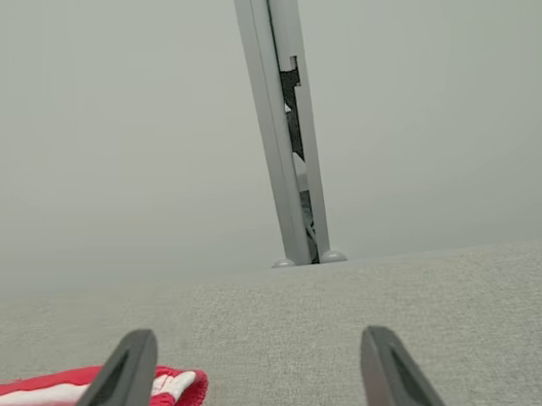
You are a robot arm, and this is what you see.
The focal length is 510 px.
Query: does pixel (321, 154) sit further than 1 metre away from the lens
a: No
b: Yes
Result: a
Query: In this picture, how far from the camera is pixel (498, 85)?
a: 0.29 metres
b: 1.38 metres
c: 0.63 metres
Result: c
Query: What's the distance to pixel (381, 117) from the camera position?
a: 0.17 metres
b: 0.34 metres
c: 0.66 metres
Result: c
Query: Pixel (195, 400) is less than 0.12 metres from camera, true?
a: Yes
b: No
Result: b
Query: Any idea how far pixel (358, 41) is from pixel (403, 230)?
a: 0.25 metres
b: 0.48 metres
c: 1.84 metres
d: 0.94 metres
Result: a
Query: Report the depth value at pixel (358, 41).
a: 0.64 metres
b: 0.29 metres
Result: a
